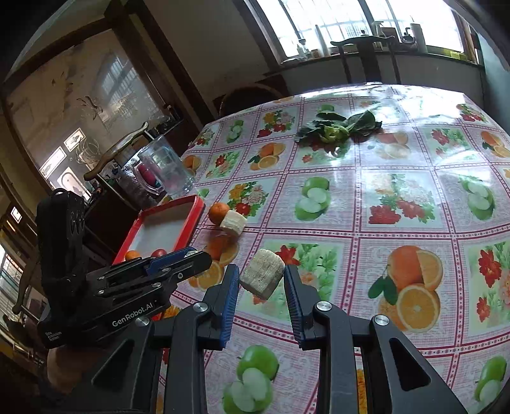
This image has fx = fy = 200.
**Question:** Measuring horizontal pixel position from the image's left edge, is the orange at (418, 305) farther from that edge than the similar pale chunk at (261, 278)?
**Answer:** yes

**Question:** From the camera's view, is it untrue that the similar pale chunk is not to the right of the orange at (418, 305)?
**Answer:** no

